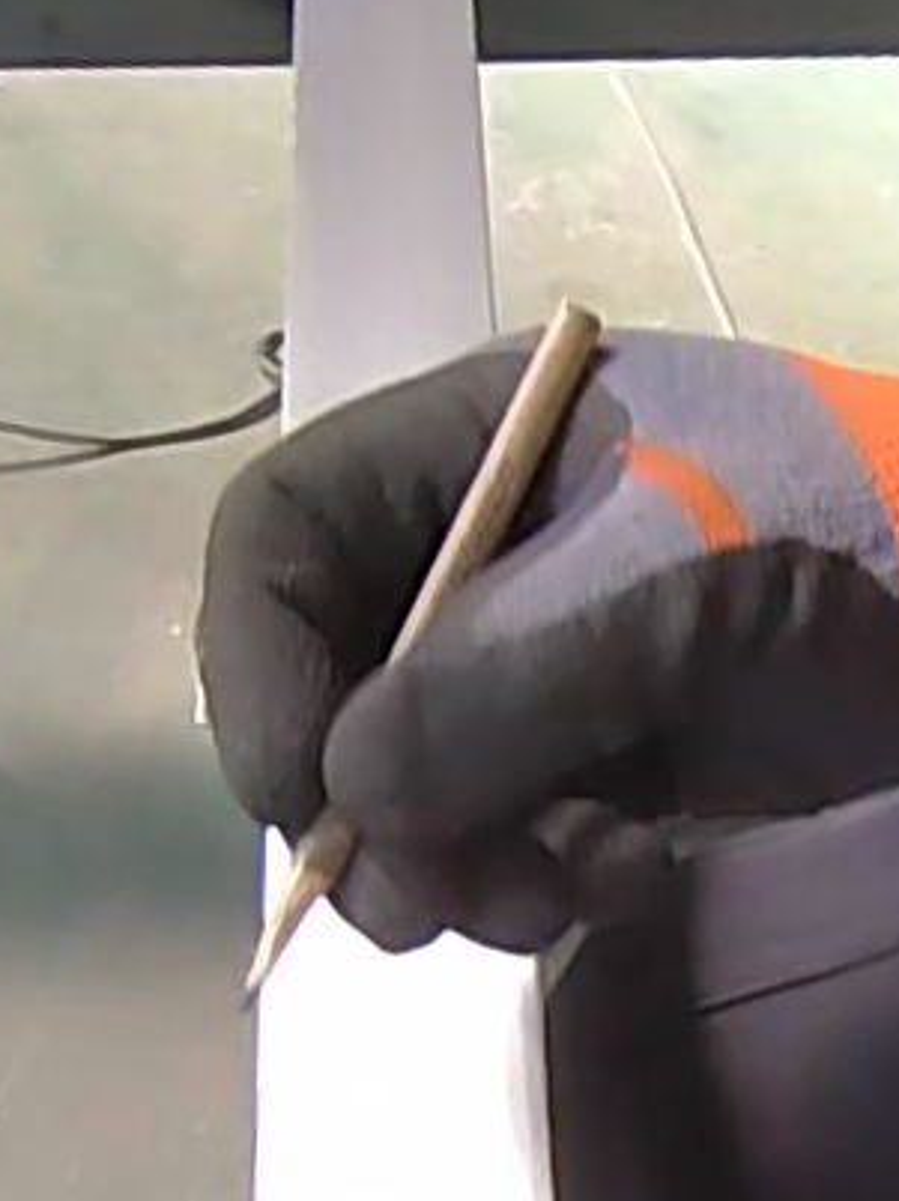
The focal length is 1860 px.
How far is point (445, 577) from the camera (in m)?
0.257
